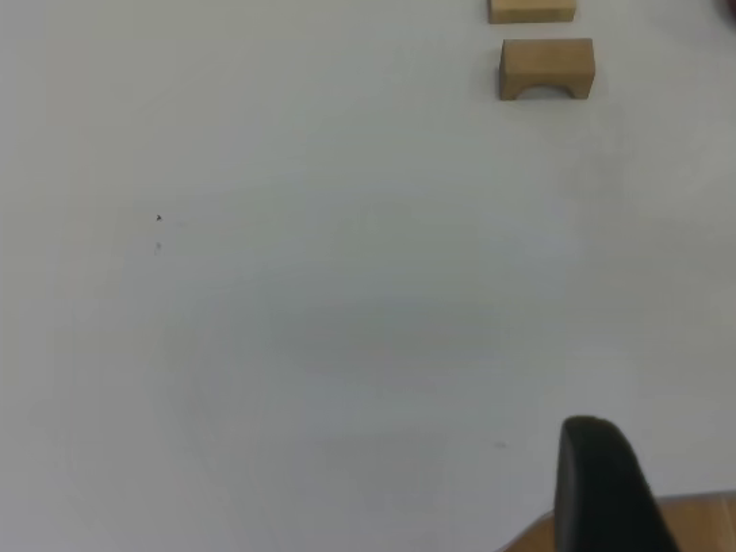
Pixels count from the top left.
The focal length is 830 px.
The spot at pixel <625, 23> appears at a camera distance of sixty-one centimetres.
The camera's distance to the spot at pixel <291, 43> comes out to sixty-two centimetres.
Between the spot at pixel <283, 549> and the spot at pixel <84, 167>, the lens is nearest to the spot at pixel <283, 549>.
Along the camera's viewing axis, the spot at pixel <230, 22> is sixty-three centimetres out.
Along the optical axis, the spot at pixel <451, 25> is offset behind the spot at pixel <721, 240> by ten centimetres.
